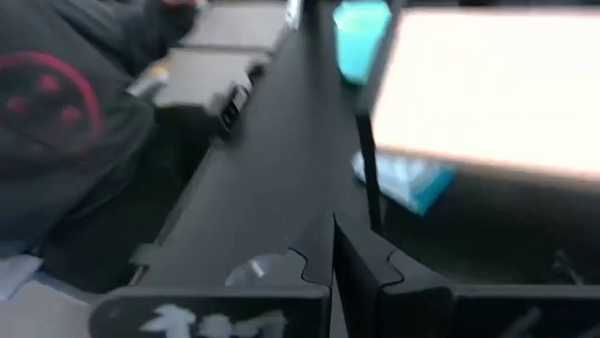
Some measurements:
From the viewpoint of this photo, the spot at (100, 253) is 25 inches away.
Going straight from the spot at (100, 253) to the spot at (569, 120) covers 31 inches.
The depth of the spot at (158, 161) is 30 inches.
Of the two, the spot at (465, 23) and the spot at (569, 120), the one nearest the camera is the spot at (569, 120).
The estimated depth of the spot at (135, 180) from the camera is 29 inches.
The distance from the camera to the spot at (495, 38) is 12 inches.
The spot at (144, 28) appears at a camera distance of 25 inches.
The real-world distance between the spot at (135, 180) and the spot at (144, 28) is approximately 14 inches.
